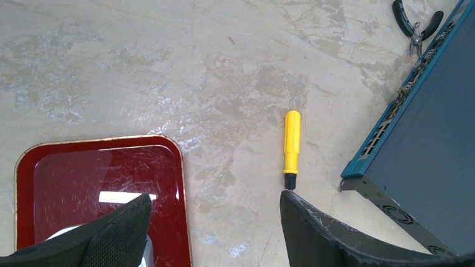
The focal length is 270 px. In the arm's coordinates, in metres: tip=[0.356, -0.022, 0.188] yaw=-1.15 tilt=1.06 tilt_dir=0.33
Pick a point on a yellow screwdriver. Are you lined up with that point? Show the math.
Yellow screwdriver: pixel (291, 141)
Spot straight below the gripper: (198, 203)
Error right in the picture ≈ 0.110 m
Error up in the picture ≈ 0.075 m
Picture right, in the arm's axes = (cos(yaw), sin(yaw)) = (cos(-1.15), sin(-1.15)) = (0.408, -0.913)
Picture up, in the arm's axes = (-sin(yaw), cos(yaw)) = (0.913, 0.408)
Move = error right * picture right + error up * picture up = 0.110 * (0.408, -0.913) + 0.075 * (0.913, 0.408) = (0.113, -0.070) m
Goal = tip + move = (0.356, -0.022) + (0.113, -0.070) = (0.469, -0.092) m
Length of the move = sqrt(0.113^2 + (-0.070)^2) = 0.133 m
Lined up (within 0.02 m)? 0.133 >= 0.02, so no
